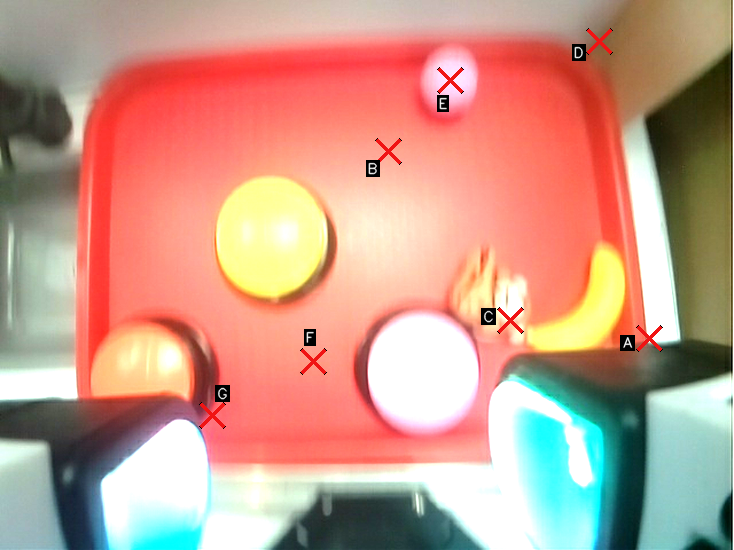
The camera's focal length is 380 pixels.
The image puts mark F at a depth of 27.3 centimeters.
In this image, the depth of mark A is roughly 28.0 centimeters.
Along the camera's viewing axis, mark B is 29.3 centimeters out.
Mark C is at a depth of 25.2 centimeters.
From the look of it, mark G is 26.7 centimeters from the camera.
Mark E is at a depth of 27.1 centimeters.
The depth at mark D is 28.2 centimeters.
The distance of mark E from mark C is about 17.7 centimeters.
